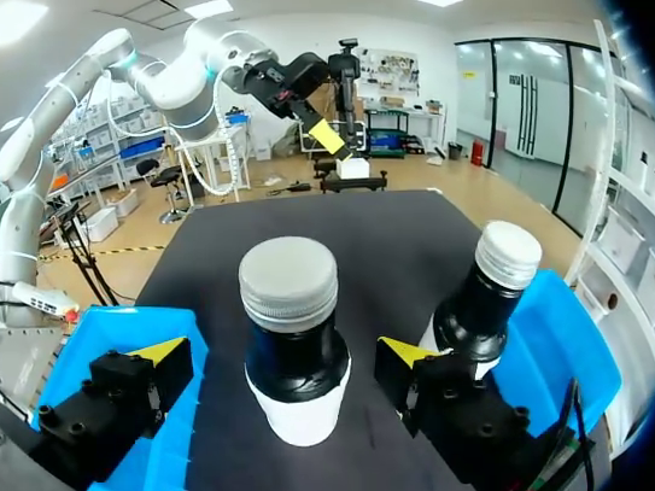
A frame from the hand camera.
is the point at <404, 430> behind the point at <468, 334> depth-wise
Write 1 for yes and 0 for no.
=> 1
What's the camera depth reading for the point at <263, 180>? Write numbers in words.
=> Two thousand nine hundred sixty-eight millimetres.
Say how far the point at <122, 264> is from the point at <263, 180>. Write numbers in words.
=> One thousand eight hundred ninety-nine millimetres.
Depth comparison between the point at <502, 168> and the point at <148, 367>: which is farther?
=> The point at <502, 168>.
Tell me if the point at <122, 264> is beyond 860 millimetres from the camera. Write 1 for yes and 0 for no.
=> 1
